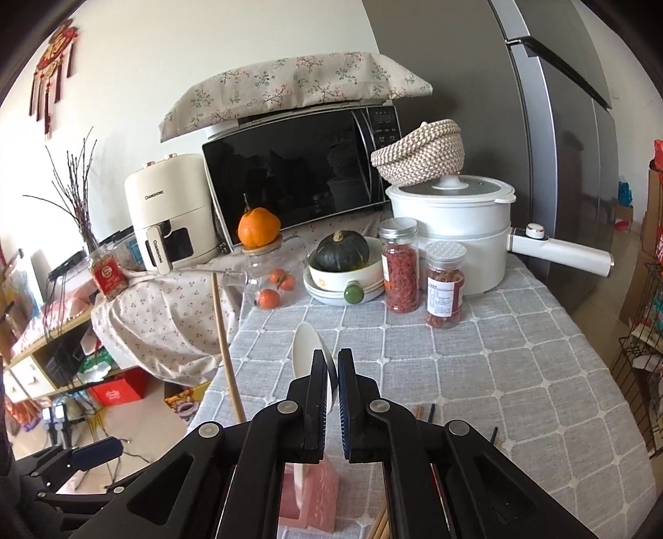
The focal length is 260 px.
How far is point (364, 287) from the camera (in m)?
0.421
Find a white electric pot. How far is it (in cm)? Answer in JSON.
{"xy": [468, 210], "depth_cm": 31.0}
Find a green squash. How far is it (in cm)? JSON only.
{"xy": [344, 249], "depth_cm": 43.7}
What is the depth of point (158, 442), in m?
0.562
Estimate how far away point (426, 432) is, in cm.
6.8
